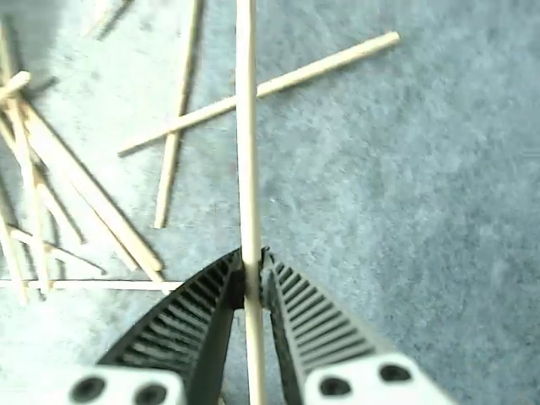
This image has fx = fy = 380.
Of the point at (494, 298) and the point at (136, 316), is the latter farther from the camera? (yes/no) yes
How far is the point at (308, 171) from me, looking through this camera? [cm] 23.0 cm
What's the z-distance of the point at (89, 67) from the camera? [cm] 25.7 cm
